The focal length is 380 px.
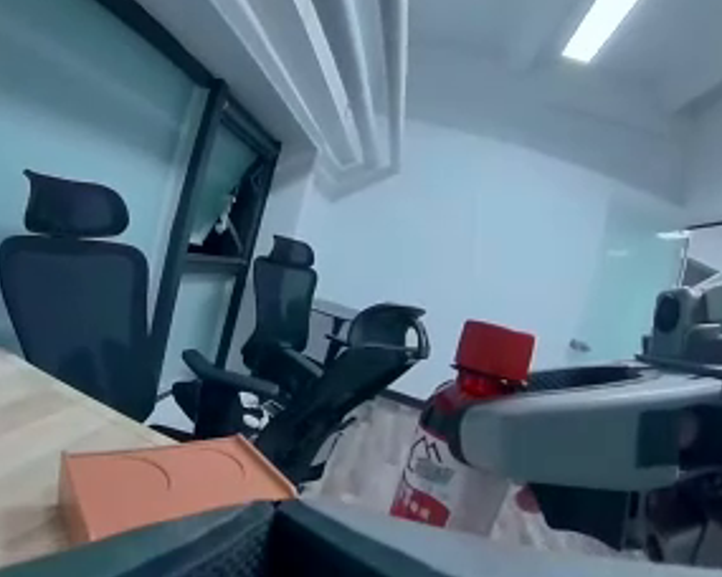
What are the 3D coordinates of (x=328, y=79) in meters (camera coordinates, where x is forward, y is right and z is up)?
(1.963, -0.142, 1.140)

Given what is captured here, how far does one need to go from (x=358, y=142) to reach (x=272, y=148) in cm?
80.2

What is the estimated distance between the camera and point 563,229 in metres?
3.429

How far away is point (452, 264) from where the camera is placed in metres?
3.441

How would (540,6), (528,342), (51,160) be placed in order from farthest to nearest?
1. (540,6)
2. (51,160)
3. (528,342)

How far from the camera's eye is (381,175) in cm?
348.9

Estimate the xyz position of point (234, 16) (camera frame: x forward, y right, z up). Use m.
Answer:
(1.144, -0.395, 0.970)

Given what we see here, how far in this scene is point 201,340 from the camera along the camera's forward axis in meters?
2.334

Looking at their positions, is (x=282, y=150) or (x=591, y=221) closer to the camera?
(x=282, y=150)

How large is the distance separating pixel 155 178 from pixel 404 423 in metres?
2.579

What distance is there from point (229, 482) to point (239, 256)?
2.294m

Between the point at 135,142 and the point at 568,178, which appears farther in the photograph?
the point at 568,178

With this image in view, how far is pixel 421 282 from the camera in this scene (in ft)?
11.294

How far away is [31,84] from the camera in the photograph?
765mm

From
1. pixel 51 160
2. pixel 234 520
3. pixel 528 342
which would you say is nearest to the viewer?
pixel 234 520

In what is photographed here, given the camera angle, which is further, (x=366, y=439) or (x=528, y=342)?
(x=366, y=439)

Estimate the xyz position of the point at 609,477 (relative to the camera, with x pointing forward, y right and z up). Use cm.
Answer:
(10.5, 7.9, -5.5)

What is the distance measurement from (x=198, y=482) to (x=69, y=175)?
1.161m

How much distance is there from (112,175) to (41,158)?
34.2cm

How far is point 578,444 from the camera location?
0.111 metres

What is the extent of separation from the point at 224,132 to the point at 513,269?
8.660 ft

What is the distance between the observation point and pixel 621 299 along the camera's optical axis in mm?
3389

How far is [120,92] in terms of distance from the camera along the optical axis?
1.129 metres
